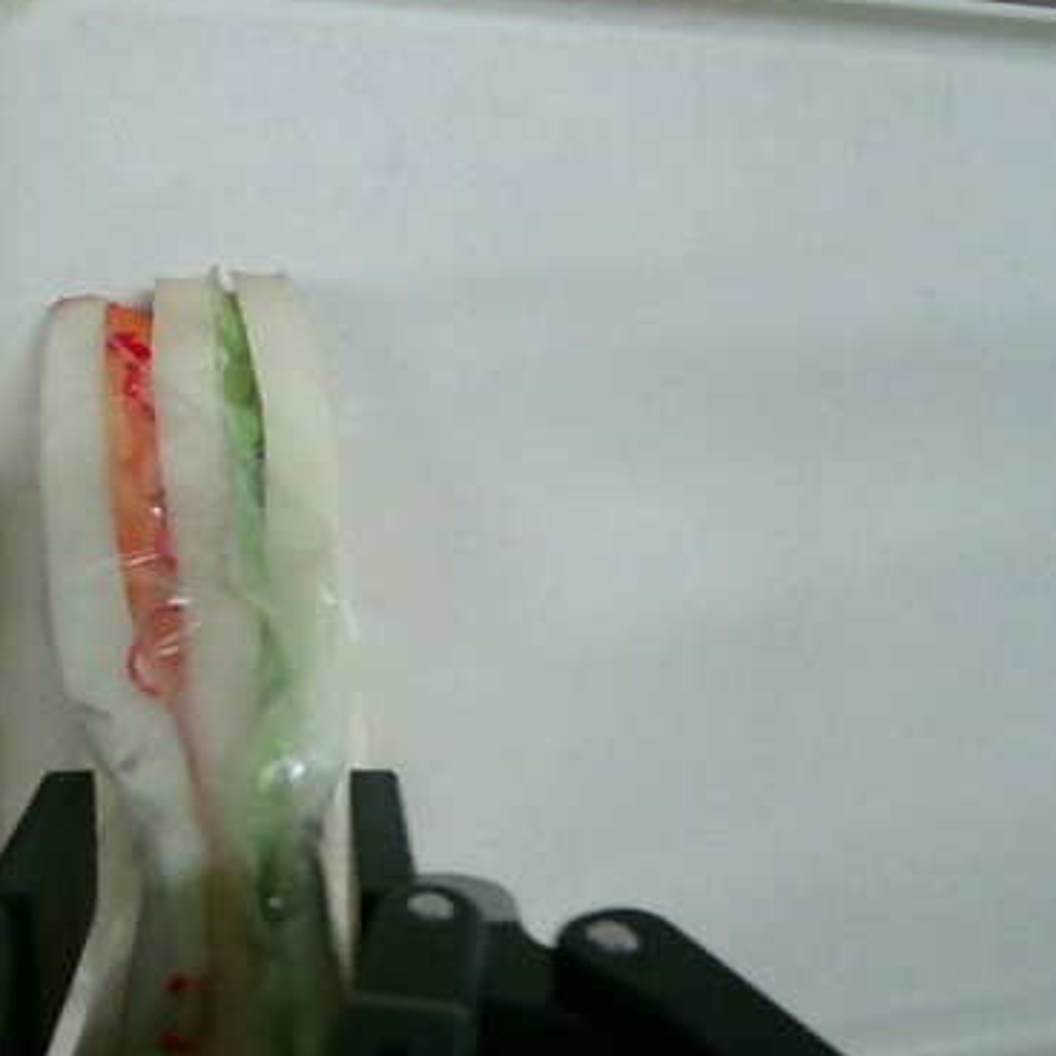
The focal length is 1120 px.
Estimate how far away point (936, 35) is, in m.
0.274
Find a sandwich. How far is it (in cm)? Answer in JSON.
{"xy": [196, 515], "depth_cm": 15.8}
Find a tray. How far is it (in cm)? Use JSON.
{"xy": [736, 403], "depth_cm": 25.9}
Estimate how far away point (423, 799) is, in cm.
24.0
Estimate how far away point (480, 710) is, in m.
0.243
